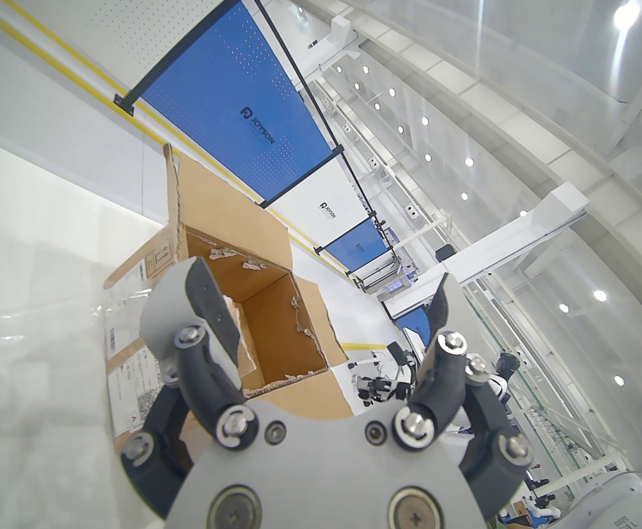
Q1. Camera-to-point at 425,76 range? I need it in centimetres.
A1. It's 751 cm away.

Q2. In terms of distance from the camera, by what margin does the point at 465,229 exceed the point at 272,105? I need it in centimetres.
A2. 636 cm behind.

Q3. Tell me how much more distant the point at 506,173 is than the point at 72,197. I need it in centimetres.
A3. Looks like 691 cm.

